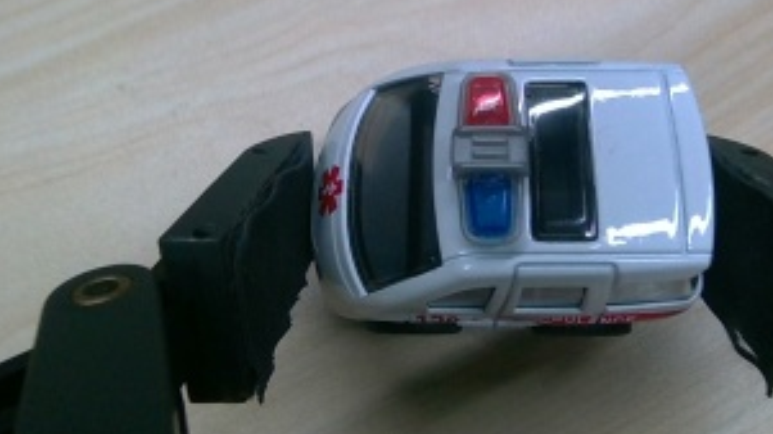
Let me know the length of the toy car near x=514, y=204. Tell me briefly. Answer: Approximately 55 mm.
